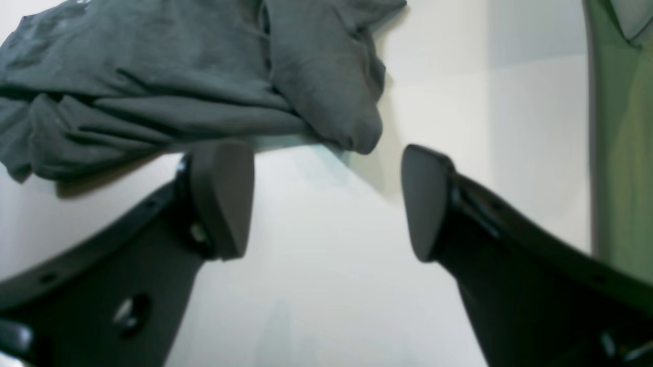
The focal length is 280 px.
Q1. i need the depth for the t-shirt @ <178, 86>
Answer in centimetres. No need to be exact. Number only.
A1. 25

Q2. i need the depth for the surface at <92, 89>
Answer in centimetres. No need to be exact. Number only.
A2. 25

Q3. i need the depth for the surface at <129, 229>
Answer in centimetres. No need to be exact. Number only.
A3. 6

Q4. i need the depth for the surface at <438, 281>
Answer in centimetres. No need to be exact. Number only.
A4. 22

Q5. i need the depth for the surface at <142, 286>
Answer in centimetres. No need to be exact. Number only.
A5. 6

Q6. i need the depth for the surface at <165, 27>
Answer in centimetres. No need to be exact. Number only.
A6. 27

